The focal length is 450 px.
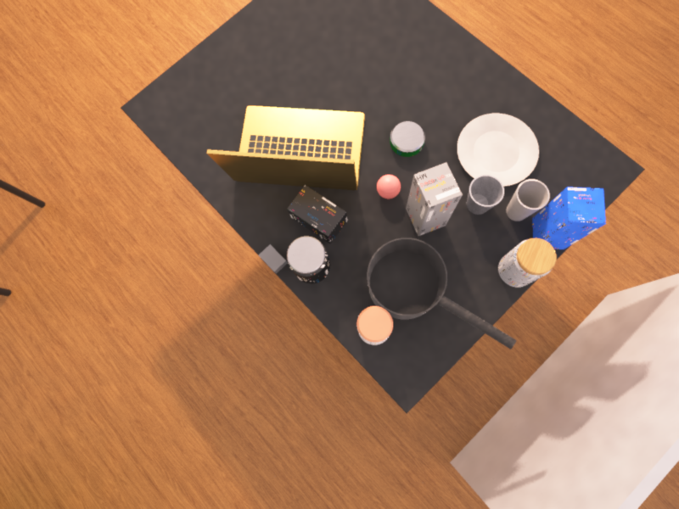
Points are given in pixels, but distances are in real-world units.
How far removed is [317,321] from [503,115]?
0.963 m

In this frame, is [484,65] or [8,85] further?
[8,85]

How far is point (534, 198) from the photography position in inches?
40.53

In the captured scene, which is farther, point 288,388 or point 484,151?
point 288,388

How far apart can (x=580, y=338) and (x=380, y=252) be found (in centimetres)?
91.9

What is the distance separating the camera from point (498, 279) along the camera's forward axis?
1043 mm

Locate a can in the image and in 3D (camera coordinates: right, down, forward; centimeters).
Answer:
(407, 138), at (16.7, -28.3, 110.5)

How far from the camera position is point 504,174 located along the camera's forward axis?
1.096 m

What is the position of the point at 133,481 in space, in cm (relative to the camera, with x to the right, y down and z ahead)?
(-72.9, 80.4, 160.0)

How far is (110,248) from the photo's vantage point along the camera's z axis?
182.0 cm

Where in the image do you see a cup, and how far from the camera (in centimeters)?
(484, 193), 108.2 centimeters

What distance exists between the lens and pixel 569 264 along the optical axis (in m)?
1.693

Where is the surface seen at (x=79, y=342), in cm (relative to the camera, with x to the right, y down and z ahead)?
(-99.8, 33.7, 173.5)

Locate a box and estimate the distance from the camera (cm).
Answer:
(317, 214), 103.9 cm

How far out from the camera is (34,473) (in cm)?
162.7

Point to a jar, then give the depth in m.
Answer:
(308, 260), 0.963 m

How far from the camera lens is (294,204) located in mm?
1048

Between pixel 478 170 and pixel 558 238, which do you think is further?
pixel 478 170

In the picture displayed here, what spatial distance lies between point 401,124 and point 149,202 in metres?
1.199

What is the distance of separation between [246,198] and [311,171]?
0.712ft

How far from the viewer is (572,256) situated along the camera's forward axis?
1699 millimetres
